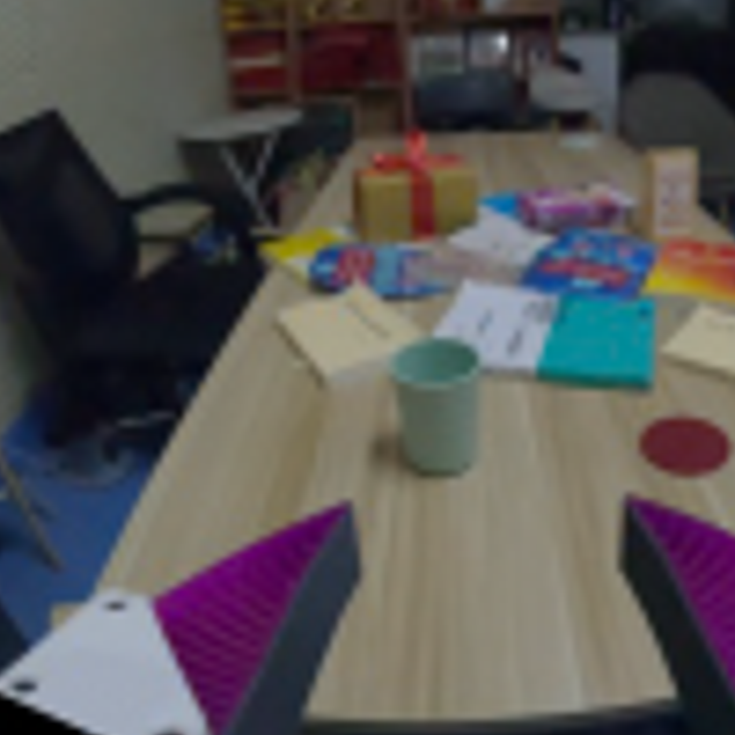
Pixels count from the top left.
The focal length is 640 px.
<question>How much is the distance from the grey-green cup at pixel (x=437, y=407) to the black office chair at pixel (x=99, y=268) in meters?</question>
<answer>1.433 m.</answer>
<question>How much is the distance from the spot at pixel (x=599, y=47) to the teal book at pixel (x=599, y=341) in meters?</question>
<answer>3.322 m.</answer>
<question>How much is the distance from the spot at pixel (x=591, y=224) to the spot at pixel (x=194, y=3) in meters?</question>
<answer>2.762 m.</answer>
